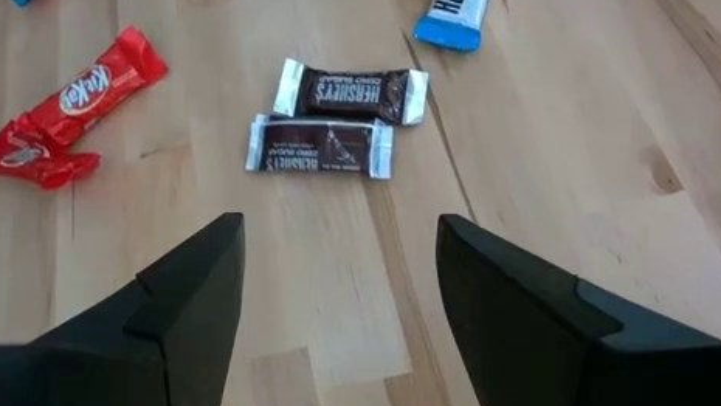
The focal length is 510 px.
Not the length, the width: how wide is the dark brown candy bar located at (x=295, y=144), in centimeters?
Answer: 2.6cm
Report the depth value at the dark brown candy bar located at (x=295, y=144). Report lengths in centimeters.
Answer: 25.9cm
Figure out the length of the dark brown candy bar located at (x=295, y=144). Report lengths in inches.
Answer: 2.9in
